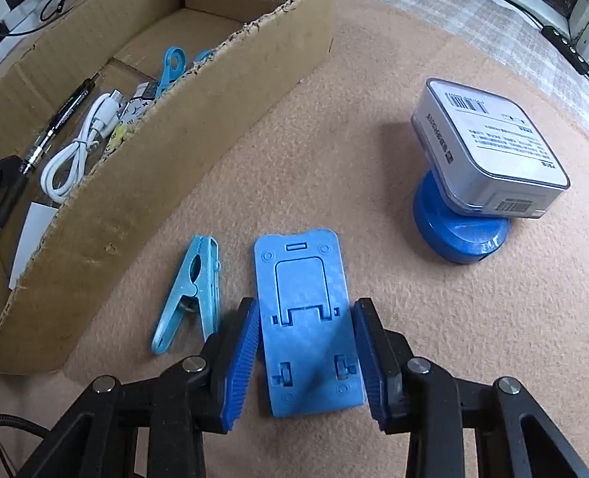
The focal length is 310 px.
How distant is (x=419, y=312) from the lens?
12.3 centimetres

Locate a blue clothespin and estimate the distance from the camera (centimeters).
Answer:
(189, 295), 11.9 centimeters

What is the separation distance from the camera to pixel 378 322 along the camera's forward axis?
0.100 metres

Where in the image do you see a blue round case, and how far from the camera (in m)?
(459, 231), 0.118 m

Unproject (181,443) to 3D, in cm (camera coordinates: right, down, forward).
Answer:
(-2.4, 4.4, 5.2)

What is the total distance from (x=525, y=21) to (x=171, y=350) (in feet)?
1.409

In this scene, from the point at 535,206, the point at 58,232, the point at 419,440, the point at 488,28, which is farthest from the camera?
the point at 488,28

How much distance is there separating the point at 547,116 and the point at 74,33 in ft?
1.162

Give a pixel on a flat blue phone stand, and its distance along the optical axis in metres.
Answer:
(309,325), 0.119 metres

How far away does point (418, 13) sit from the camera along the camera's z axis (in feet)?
0.642

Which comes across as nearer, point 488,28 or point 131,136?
point 131,136

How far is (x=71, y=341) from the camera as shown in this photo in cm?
11.6

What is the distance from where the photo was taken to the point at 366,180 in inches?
5.66

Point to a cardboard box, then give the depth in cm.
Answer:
(214, 116), 11.5 cm

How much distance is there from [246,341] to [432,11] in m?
0.289

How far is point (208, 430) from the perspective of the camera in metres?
0.066

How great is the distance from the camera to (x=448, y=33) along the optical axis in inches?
7.22

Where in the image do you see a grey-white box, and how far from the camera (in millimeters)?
(489, 146), 104 millimeters

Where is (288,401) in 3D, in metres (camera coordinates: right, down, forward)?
(-0.003, 0.064, 0.110)

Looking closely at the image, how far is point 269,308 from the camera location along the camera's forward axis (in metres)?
0.122

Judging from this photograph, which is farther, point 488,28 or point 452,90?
point 488,28

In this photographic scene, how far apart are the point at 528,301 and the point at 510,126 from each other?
0.290 ft
